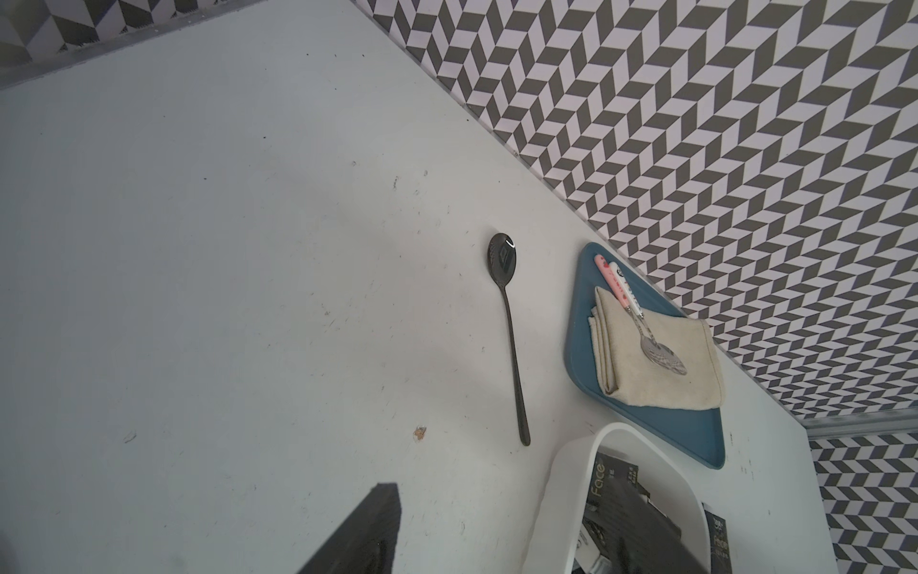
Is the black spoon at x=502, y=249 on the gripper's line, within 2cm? no
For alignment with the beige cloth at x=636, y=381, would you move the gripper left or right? right
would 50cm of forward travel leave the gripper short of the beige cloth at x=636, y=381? no
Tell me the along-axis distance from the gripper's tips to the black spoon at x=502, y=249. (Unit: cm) 29
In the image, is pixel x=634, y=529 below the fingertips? yes
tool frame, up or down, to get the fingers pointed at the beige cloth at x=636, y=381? down
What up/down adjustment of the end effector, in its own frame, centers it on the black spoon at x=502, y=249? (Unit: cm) 3 down
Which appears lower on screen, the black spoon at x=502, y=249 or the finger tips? the finger tips
